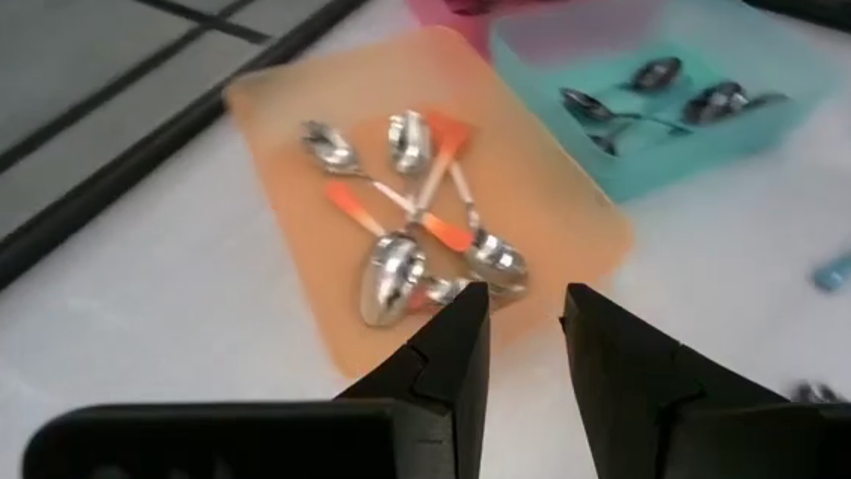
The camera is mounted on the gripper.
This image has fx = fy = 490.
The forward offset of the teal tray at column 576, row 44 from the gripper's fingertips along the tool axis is 39.6 cm.
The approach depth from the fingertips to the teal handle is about 22.4 cm.
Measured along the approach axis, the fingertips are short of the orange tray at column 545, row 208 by 25.4 cm.
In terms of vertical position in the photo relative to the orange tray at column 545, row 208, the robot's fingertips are further down.
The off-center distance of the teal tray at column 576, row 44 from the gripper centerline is 7.7 cm right.
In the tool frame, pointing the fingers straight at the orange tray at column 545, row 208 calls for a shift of 3.7 cm right and 6.3 cm down.
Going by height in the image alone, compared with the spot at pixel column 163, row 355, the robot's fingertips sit higher.
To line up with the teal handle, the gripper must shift right.
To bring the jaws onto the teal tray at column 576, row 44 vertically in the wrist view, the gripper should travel 5.4 cm up.
